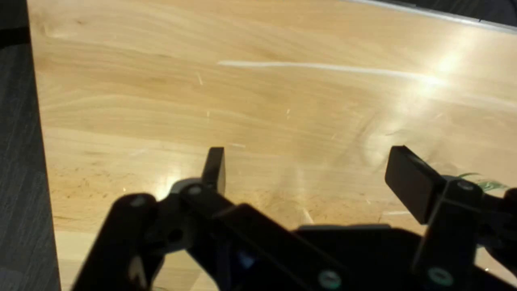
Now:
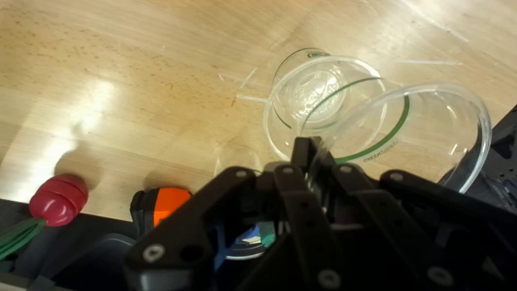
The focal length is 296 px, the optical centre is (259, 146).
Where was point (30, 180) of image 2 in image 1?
out of view
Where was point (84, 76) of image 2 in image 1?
hidden
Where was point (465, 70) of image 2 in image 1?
out of view
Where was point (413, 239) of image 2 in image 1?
on the gripper
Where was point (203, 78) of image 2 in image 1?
[353, 205]
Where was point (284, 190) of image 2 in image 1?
on the gripper
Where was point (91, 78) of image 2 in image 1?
hidden
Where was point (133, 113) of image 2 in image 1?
hidden
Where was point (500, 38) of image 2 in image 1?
out of view
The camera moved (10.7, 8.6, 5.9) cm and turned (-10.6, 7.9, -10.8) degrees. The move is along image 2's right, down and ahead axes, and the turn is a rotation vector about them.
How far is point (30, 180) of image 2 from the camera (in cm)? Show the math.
In image 1: out of view, so can't triangulate
Estimated depth ≈ 35.2 cm
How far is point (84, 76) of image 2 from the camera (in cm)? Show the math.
In image 1: hidden, so can't triangulate
Estimated depth ≈ 28.9 cm
